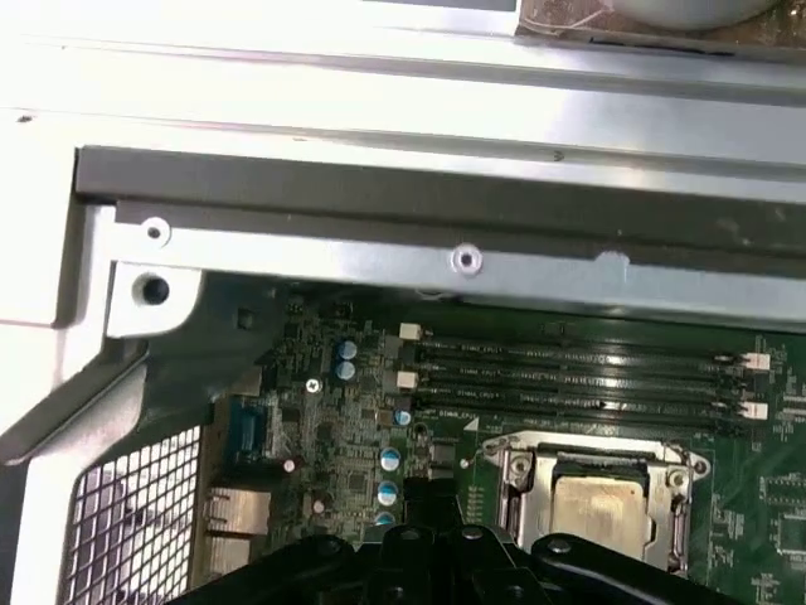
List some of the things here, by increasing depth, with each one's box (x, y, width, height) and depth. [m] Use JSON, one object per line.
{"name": "silver metal screw", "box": [451, 243, 31, 34], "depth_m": 0.079}
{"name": "silver metal screw", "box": [141, 217, 30, 31], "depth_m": 0.081}
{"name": "silver metal screw", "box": [548, 538, 24, 17], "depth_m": 0.109}
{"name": "silver metal screw", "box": [461, 527, 23, 14], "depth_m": 0.117}
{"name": "blue silver capacitor", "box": [380, 447, 20, 24], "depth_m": 0.215}
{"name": "blue silver capacitor", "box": [377, 481, 21, 26], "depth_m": 0.215}
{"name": "silver metal screw", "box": [667, 470, 21, 18], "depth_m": 0.216}
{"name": "blue silver capacitor", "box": [393, 410, 19, 16], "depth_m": 0.216}
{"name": "blue silver capacitor", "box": [335, 360, 21, 21], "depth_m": 0.218}
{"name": "blue silver capacitor", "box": [336, 340, 22, 20], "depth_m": 0.219}
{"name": "green motherboard", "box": [233, 294, 573, 311], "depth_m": 0.225}

